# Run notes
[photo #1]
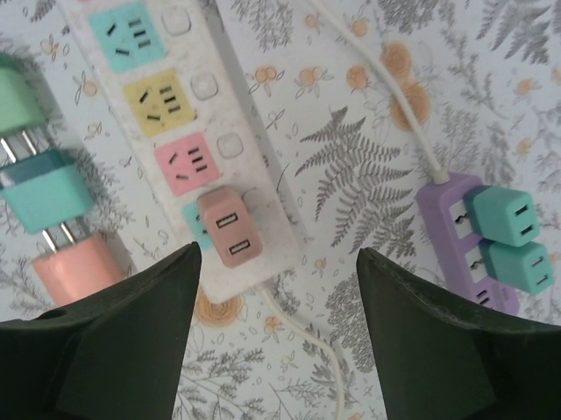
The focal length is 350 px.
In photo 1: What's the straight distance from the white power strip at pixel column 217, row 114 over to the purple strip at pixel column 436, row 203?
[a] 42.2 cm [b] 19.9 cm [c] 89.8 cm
b
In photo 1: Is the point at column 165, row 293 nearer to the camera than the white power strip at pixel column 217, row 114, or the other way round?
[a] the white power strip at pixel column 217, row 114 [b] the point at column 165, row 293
b
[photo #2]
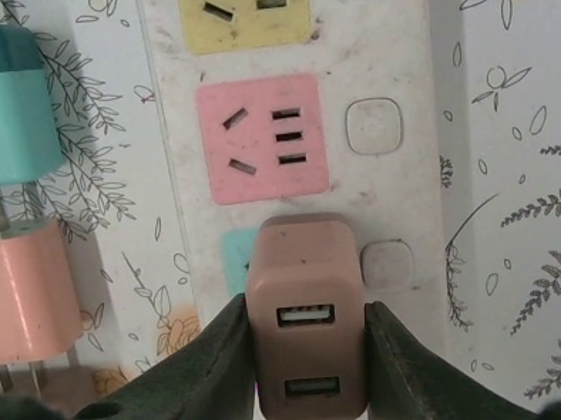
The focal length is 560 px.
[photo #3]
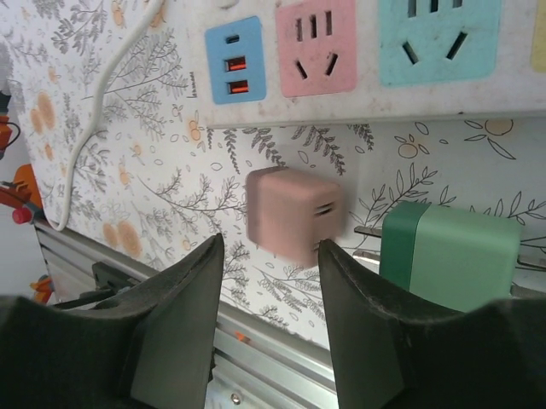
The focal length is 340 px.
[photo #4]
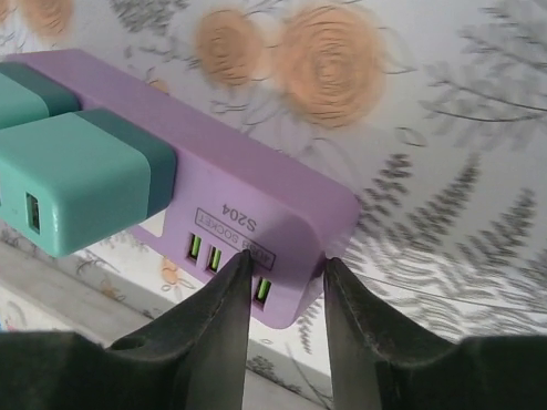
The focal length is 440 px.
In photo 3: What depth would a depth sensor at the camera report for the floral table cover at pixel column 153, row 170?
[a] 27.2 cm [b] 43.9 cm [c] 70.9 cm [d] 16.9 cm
a
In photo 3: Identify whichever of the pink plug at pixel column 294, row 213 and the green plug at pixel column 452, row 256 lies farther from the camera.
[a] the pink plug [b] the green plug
a
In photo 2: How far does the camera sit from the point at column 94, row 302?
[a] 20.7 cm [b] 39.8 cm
a
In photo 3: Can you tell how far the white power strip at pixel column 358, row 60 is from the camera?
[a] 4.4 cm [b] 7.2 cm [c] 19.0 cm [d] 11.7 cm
d
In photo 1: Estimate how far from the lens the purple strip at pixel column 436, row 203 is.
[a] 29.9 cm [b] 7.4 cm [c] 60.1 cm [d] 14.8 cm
a
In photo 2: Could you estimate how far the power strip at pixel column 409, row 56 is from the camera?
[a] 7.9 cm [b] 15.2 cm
b
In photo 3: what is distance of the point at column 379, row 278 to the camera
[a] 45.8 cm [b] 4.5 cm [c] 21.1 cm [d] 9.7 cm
d
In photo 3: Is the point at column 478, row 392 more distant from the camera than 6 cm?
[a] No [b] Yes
a
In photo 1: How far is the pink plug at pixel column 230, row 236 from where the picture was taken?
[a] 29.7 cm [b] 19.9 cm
b
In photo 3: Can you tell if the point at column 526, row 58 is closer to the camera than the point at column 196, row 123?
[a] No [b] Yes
b
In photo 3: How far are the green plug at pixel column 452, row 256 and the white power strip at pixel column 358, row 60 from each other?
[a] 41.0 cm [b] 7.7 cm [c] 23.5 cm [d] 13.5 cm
b
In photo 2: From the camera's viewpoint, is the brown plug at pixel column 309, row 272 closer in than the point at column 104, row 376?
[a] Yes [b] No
a
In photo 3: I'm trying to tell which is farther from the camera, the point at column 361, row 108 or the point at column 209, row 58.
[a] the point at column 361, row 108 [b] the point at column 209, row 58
b
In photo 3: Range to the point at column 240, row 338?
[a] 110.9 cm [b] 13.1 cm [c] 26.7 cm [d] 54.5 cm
c
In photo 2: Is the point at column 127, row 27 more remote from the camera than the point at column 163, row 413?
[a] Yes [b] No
a
